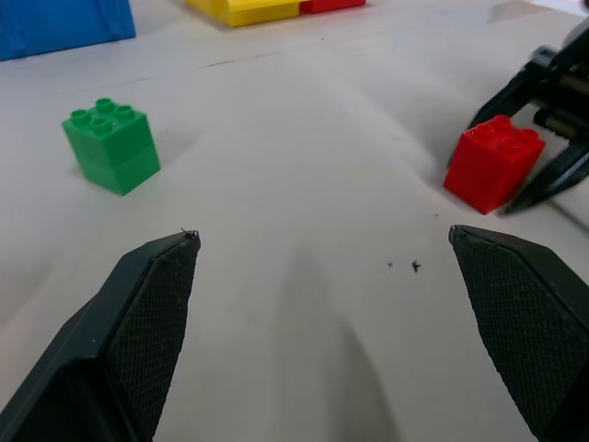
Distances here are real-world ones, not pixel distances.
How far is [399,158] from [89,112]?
183 millimetres

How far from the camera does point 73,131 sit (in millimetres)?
186

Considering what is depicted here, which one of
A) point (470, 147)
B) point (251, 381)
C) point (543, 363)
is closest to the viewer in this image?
point (543, 363)

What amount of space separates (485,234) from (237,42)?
1.217ft

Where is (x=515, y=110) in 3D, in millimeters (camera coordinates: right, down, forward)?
(141, -72, 230)

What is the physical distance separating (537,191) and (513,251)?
13.5 cm

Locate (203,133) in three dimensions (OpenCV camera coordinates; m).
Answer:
(-0.063, -0.062, 0.254)

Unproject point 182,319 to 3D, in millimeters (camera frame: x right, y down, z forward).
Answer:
(-27, 23, 87)

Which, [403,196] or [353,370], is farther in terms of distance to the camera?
[403,196]

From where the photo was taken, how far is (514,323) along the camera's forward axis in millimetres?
74

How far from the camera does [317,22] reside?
448 mm

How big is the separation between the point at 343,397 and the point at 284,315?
1.52 inches

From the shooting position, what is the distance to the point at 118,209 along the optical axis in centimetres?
19.7

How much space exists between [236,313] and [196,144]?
13.8cm

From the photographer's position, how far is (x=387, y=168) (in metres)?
0.23

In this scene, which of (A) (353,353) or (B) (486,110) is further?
(B) (486,110)

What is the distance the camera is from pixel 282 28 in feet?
1.39

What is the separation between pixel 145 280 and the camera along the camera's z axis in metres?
0.07

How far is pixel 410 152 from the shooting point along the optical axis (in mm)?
239

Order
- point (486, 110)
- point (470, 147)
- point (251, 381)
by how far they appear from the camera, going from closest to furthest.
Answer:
point (251, 381)
point (470, 147)
point (486, 110)

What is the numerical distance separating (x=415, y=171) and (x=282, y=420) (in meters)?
0.16

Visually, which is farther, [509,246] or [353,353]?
[353,353]

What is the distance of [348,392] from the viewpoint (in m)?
0.13
